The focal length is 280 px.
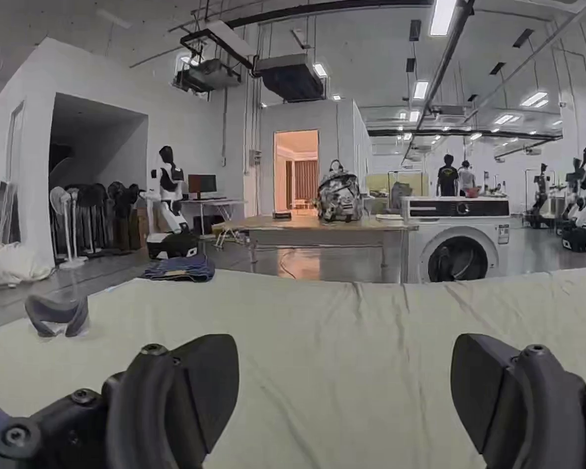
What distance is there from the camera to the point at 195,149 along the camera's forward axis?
578.6 cm

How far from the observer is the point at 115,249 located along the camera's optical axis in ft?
13.692

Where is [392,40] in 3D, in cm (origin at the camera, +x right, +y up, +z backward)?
(257.4, 534.6, -616.7)

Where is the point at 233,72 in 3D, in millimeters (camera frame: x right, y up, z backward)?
(-1429, 3518, -5505)

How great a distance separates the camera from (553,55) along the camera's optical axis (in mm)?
3760

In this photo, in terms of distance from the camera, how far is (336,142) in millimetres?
6267

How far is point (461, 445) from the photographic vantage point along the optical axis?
0.849 feet

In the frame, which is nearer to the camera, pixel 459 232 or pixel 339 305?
pixel 339 305

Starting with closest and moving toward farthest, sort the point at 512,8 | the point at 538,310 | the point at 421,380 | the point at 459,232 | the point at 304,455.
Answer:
the point at 304,455
the point at 421,380
the point at 538,310
the point at 459,232
the point at 512,8

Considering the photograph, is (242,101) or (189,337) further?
(242,101)

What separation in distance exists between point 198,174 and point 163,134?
1245mm

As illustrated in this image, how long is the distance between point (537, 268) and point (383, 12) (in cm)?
626.0

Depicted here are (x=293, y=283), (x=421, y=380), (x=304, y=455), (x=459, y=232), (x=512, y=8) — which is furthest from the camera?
(x=512, y=8)

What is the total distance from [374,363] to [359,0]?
4.491 metres

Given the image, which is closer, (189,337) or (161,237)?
(189,337)

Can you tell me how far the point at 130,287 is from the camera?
87.2 cm

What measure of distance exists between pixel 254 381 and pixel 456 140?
8472mm

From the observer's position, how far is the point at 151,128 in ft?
15.156

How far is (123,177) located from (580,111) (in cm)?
975.2

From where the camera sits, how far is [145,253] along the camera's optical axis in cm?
417.3

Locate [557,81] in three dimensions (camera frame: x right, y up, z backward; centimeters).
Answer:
(659.6, 385.0, -418.1)

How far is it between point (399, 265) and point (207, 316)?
1.113m

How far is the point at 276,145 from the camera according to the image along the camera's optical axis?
6.801 m
